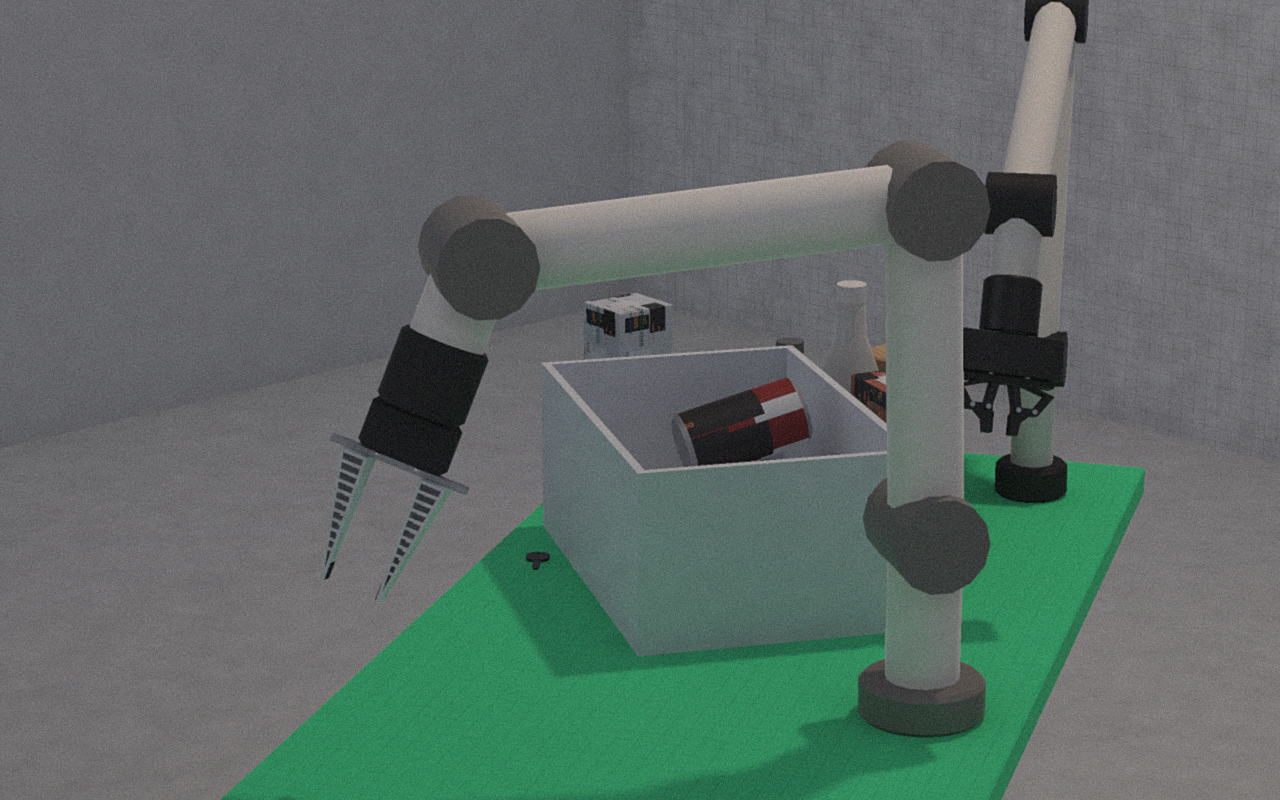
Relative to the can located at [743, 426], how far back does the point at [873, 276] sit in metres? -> The point at [873, 276] sits deeper in the scene than the can located at [743, 426], by 3.23 m.
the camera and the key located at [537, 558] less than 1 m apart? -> No
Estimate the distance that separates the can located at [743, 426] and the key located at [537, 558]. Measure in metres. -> The can located at [743, 426] and the key located at [537, 558] are 0.25 m apart.
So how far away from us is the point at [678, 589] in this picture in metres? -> From where the picture was taken, the point at [678, 589] is about 2.64 m away.
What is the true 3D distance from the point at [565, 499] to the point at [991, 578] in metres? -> Going straight from the point at [565, 499] to the point at [991, 578] covers 0.42 m.
